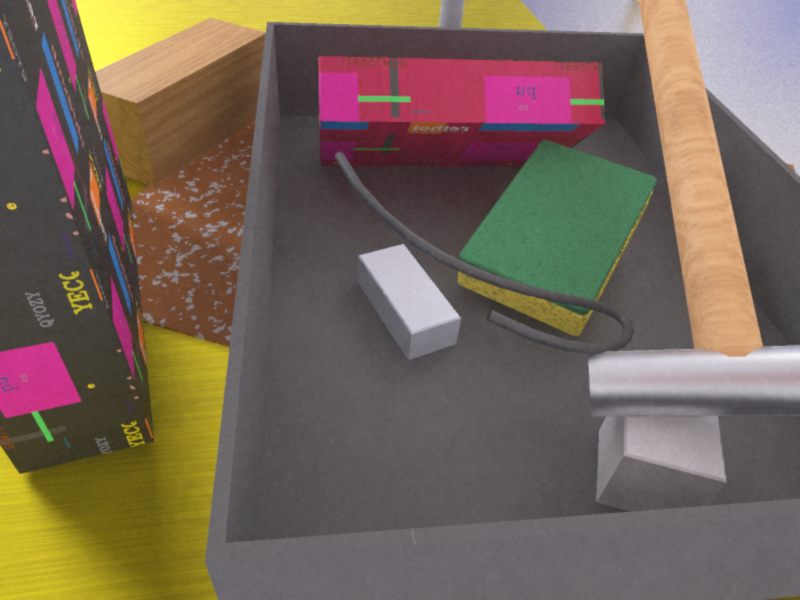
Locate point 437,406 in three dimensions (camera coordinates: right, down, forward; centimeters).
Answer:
(1.8, 5.2, 29.9)

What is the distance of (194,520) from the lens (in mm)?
254

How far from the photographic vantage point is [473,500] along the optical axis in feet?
0.866

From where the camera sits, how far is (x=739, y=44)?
9.251 feet

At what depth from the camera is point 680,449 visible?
9.60 inches

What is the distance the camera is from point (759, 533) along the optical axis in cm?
19.7

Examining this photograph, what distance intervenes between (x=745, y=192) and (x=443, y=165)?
200 mm

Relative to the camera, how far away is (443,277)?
368 mm

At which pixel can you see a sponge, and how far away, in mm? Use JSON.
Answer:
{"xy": [558, 232], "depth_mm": 341}

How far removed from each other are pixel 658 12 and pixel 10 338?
35.6cm

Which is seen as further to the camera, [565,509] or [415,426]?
[415,426]

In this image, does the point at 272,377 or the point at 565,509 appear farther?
the point at 272,377

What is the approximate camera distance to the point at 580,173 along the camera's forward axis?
369 mm

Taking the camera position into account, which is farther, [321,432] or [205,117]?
[205,117]

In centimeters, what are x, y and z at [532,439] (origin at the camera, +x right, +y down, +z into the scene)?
(6.2, 6.6, 28.9)

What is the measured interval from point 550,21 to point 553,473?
3001mm

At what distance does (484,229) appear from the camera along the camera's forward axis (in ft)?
1.128

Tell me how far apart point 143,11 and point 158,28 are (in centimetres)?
5.2
